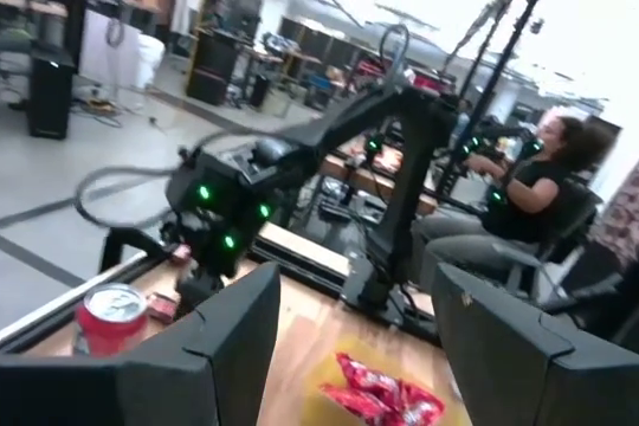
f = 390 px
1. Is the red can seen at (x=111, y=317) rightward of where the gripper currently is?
No.
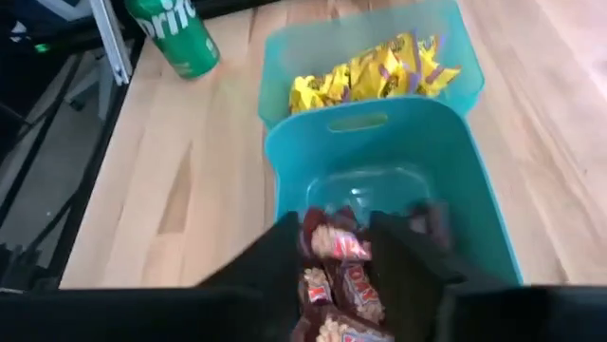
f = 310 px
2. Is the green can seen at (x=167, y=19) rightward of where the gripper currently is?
No.
